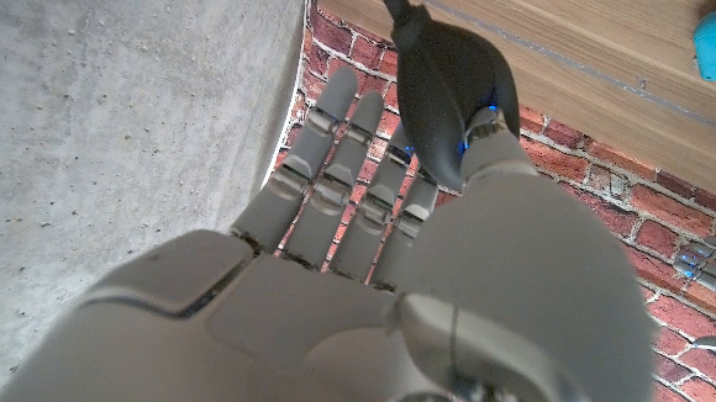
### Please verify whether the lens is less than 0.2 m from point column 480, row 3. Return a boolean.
false

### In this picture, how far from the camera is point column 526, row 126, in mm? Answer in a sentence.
The distance from the camera to point column 526, row 126 is 717 mm.

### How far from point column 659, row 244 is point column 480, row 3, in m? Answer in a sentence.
distance from point column 480, row 3 to point column 659, row 244 is roughly 0.679 m

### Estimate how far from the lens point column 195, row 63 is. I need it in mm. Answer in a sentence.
Measured from the camera, point column 195, row 63 is 455 mm away.

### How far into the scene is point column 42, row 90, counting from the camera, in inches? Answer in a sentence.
The depth of point column 42, row 90 is 11.6 in.

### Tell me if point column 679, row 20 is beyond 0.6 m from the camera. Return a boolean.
false

